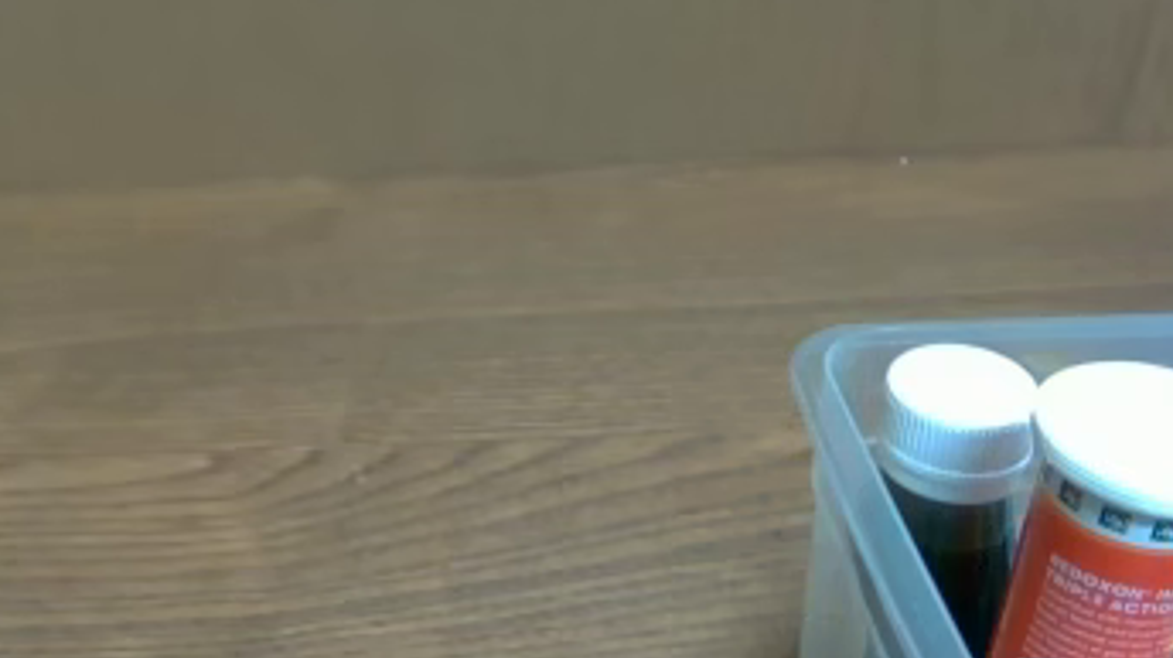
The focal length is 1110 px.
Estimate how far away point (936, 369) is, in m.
0.230
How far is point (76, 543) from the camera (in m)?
0.364
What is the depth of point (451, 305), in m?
0.493
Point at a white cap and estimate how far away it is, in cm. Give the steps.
Position in the image: (956, 390)
Edges: (950, 498), (966, 345)
Size in the image = √((966 − 950)² + (498 − 345)²) = 154 px
Actual size ≈ 3.3 cm
Depth = focal length × actual size ÷ size in the image = 1110 × 3.3 ÷ 154 = 23.8 cm
